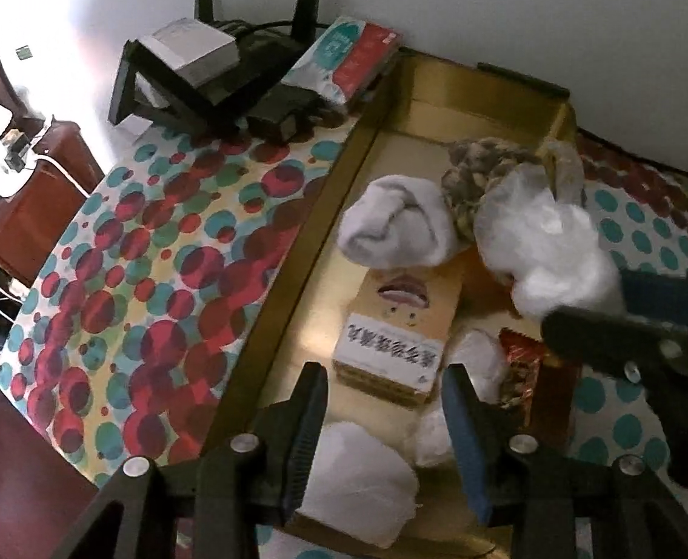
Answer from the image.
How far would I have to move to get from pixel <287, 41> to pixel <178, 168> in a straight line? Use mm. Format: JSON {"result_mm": 173}
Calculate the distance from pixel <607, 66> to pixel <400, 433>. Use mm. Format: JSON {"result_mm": 372}
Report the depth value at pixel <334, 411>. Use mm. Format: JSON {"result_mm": 197}
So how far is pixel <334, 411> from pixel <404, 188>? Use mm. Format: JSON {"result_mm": 123}
